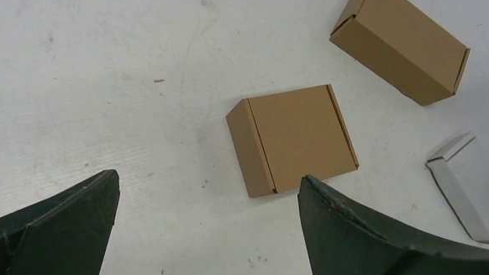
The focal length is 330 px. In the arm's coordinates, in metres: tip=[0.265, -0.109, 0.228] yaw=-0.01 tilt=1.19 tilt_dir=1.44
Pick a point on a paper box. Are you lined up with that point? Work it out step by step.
Paper box: pixel (460, 166)
Going straight down, the gripper lands at: (155, 214)
Gap right in the image ≈ 0.403 m
Gap up in the image ≈ 0.075 m
Image right, in the arm's axes = (cos(yaw), sin(yaw)) = (cos(-0.01), sin(-0.01)) = (1.000, -0.010)
Image up, in the arm's axes = (-sin(yaw), cos(yaw)) = (0.010, 1.000)
Move = gap right * image right + gap up * image up = 0.403 * (1.000, -0.010) + 0.075 * (0.010, 1.000) = (0.404, 0.071) m
Target = tip + move = (0.265, -0.109) + (0.404, 0.071) = (0.669, -0.038) m
Distance to move = sqrt(0.404^2 + 0.071^2) = 0.410 m
Lined up (within 0.02 m)? 0.410 >= 0.02, so no
